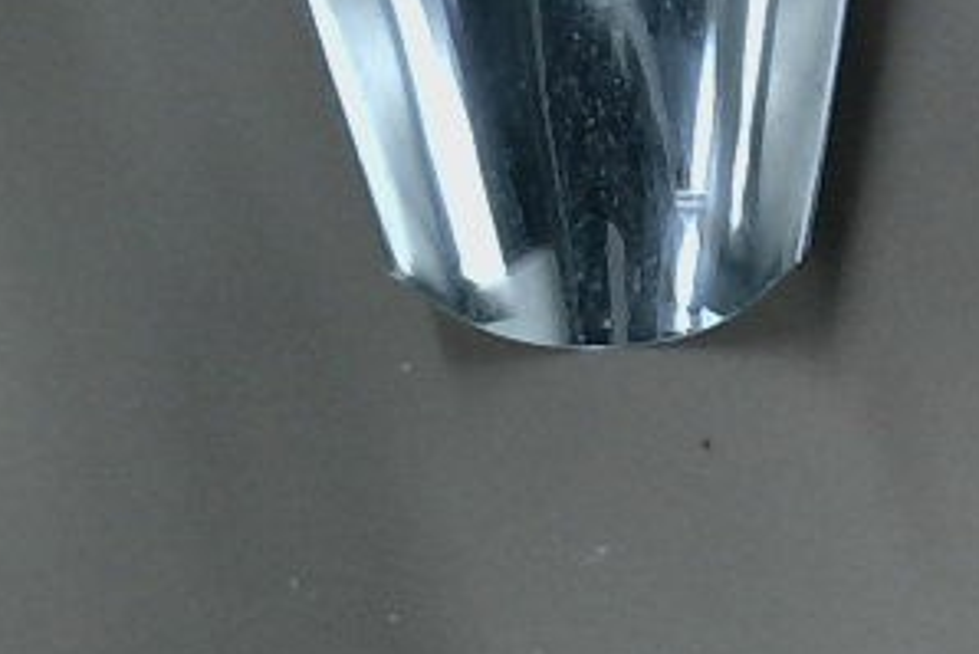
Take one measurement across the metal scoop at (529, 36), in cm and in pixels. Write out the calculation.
True span ≈ 8.4 cm
Opposite edges: (317, 36), (842, 36)
Span in pixels = 842 - 317 = 525 px
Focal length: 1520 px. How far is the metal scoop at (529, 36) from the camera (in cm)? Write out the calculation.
Depth = focal length * true span / span in pixels = 1520 * 8.4 / 525 = 24.3 cm
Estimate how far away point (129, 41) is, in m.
0.270
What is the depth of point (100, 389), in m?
0.274
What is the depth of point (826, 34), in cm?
24.5
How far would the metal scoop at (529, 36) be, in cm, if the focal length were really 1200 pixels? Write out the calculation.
Depth = focal length * true span / span in pixels = 1200 * 8.4 / 525 = 19.2 cm
